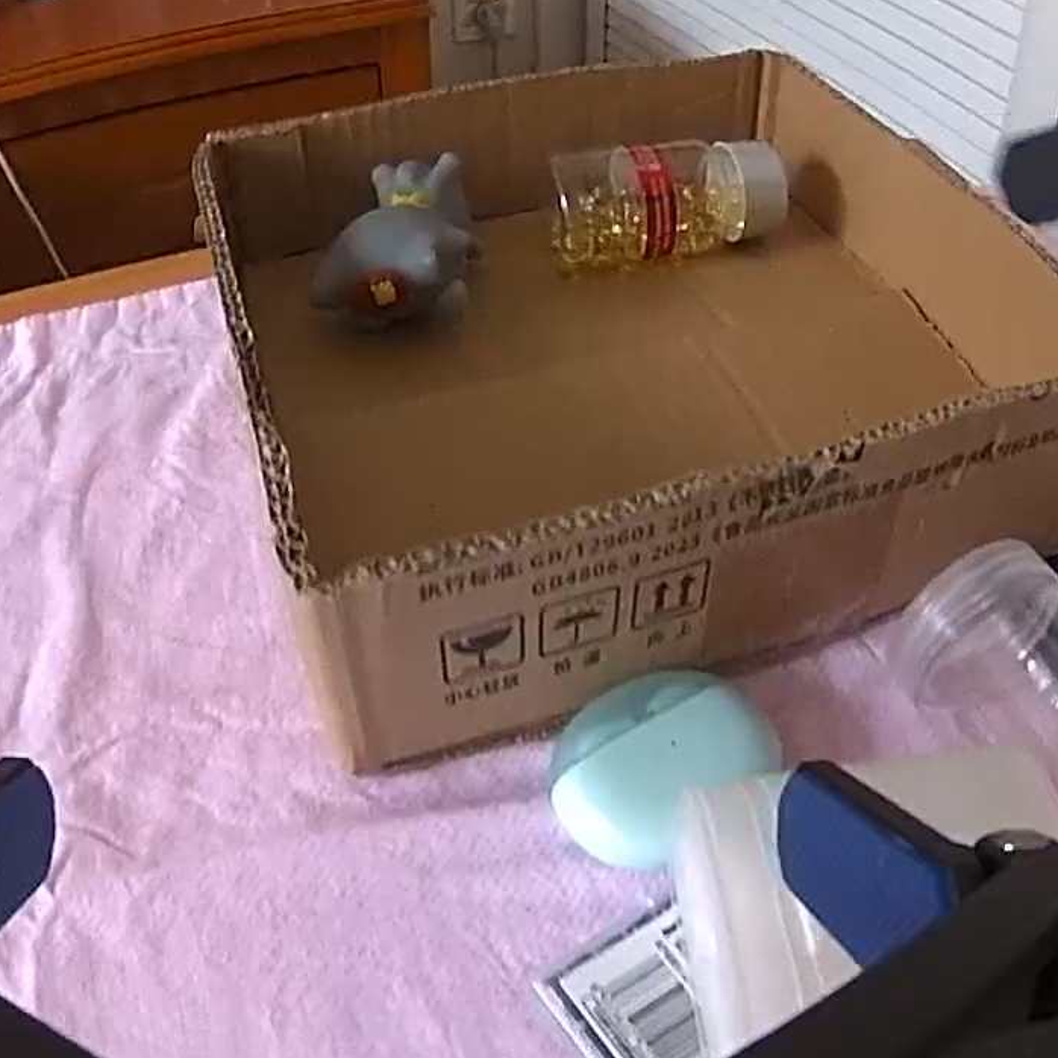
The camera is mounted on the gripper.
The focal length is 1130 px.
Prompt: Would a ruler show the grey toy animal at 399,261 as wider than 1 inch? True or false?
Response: true

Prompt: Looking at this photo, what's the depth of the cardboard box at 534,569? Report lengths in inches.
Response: 9.7 inches

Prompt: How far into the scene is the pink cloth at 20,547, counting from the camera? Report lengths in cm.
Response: 35.9 centimetres

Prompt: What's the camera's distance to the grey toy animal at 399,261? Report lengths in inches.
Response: 14.7 inches

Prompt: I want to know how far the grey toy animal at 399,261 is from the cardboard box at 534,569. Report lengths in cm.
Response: 16.1 centimetres

